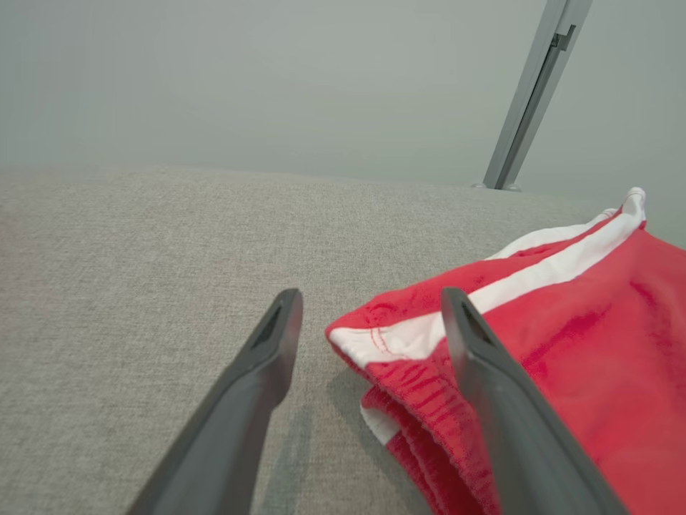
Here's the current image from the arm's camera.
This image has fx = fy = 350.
Q: The point at [90, 282] is how far from the camera in millimetres? Digits only.
A: 198
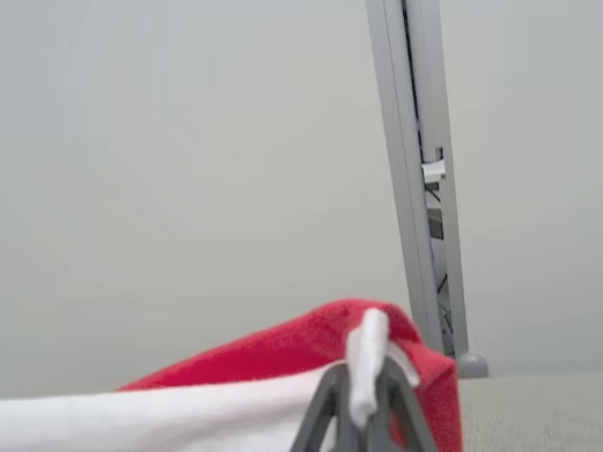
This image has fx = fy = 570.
Q: The point at [34, 365] is how far from the camera in millimetres? Digits only.
A: 874
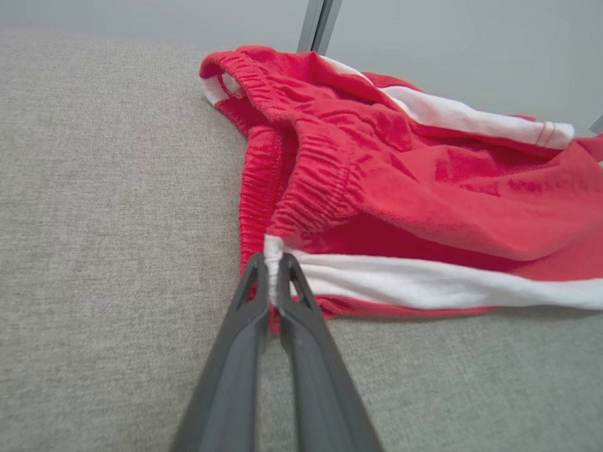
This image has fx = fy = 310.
Q: The point at [142, 112] is how far from the camera in millimetres? Digits only.
A: 182
